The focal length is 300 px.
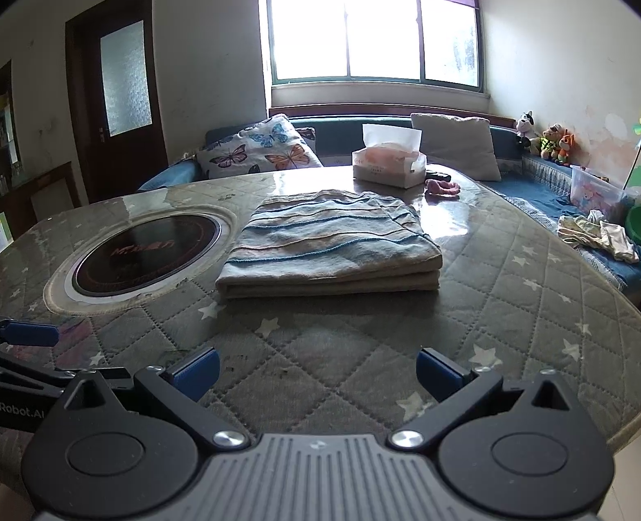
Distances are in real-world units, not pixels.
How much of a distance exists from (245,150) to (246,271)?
1496 mm

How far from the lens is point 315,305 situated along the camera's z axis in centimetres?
25.0

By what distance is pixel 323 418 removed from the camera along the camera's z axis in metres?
0.158

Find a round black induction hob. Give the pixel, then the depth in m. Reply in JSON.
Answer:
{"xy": [148, 253], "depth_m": 0.366}

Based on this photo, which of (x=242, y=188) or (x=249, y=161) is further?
(x=249, y=161)

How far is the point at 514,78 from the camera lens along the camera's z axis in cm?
187.4

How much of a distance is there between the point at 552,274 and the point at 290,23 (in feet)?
9.550

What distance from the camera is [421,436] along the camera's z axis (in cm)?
5.5

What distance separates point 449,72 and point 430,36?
16.43 inches

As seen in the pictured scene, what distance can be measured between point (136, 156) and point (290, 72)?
4.994ft

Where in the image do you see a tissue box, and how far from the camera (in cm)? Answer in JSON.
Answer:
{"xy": [389, 165], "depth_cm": 51.4}

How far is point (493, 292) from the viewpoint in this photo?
24.6 cm

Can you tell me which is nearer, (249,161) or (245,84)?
(249,161)

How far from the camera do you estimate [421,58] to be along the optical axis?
2303 millimetres

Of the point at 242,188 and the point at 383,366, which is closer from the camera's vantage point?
the point at 383,366

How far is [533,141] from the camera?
5.634ft

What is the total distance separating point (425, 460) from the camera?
0.046m

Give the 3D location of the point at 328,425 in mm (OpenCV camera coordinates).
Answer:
(5, 93, 154)

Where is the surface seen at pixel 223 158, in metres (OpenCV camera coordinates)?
(-0.541, -0.577, 1.570)
